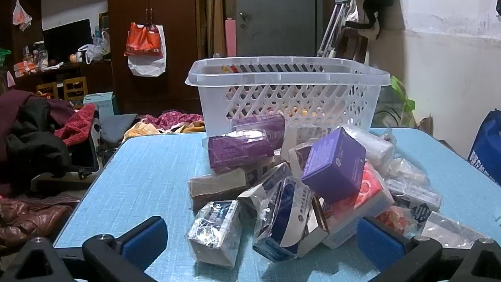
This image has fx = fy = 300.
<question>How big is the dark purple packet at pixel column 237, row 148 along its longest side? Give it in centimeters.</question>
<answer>Roughly 6.4 cm</answer>
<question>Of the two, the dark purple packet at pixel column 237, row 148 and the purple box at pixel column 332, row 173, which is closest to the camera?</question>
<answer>The purple box</answer>
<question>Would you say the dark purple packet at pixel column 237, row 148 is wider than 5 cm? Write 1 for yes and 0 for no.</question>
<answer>0</answer>
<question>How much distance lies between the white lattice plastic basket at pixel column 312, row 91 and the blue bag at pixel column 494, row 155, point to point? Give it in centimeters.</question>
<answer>Roughly 57.4 cm</answer>
